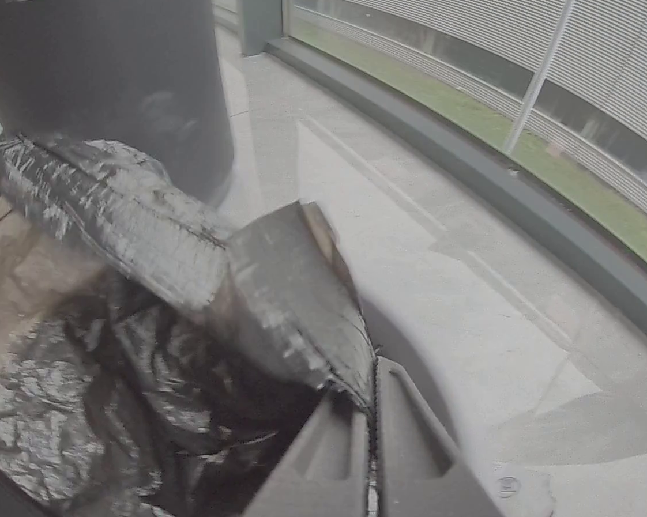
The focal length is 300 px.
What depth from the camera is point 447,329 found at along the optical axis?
0.359m

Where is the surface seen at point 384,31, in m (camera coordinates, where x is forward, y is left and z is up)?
(0.530, -0.124, 0.496)

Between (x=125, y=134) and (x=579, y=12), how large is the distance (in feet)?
1.940

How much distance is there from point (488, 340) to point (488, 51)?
1.515 ft

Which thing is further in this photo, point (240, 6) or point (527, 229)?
point (240, 6)

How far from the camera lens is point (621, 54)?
21.2 centimetres

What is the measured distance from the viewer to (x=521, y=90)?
372 mm

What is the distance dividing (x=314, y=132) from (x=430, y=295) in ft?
1.332

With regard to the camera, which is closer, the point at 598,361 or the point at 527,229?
the point at 598,361

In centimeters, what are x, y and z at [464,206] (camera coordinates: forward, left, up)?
(47.1, -24.1, 8.5)

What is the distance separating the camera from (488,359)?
0.334m

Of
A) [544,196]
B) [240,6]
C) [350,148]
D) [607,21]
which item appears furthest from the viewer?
[240,6]

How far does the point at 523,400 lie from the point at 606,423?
0.441ft

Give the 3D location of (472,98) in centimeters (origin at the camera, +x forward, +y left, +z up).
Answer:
(45.9, -27.5, 29.2)

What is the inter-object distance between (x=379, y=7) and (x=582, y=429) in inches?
32.72

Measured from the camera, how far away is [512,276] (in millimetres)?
393

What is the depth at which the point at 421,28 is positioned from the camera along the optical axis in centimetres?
45.4

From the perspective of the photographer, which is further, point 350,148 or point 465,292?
point 350,148

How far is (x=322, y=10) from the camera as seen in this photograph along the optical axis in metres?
0.644

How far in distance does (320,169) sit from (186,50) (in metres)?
0.308

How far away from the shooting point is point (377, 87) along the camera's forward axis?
2.032 ft

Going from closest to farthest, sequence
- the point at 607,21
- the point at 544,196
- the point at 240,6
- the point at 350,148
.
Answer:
the point at 607,21 → the point at 544,196 → the point at 350,148 → the point at 240,6

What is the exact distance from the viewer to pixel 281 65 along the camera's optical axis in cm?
78.9
